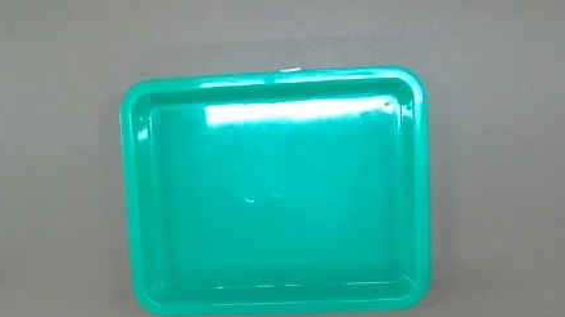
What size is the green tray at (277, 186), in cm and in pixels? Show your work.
Physical size ~ 33.0 cm
Edges: (126, 197), (427, 187)
Size in the image = sqrt((427 - 126)**2 + (197 - 187)**2) = 301 px
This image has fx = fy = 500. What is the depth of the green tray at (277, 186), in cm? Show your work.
Depth = focal length * physical size / size in the image = 500 * 33.0 / 301 = 54.8 cm
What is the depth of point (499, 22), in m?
0.545
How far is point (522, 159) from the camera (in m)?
0.559
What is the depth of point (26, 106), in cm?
58.2
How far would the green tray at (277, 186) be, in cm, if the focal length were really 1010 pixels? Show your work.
Depth = focal length * physical size / size in the image = 1010 * 33.0 / 301 = 110.7 cm
